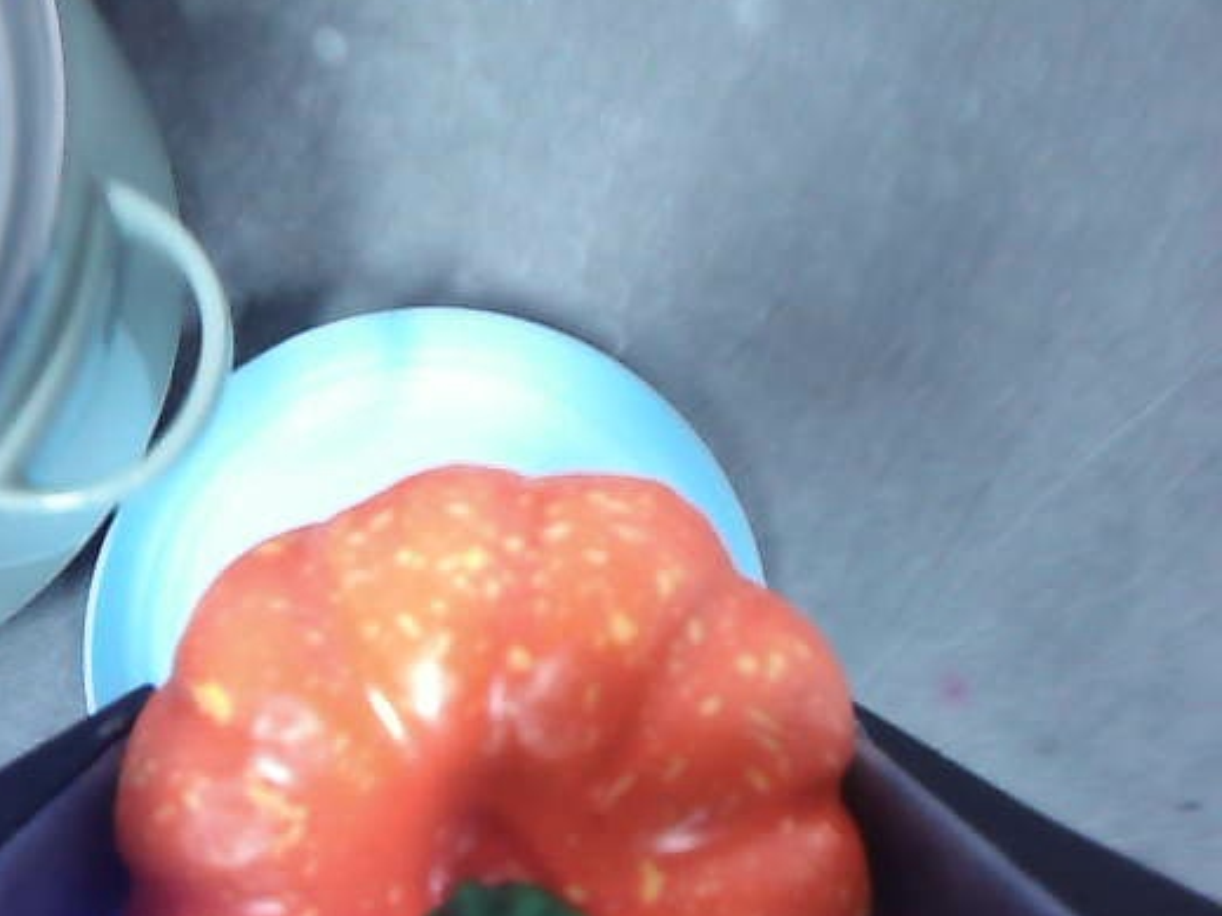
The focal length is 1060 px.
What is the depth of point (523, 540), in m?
0.100
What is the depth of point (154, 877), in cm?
9.5
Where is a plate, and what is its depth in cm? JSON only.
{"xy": [396, 410], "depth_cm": 33.7}
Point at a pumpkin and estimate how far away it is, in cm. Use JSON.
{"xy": [493, 759], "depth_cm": 9.2}
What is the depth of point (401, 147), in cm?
35.1
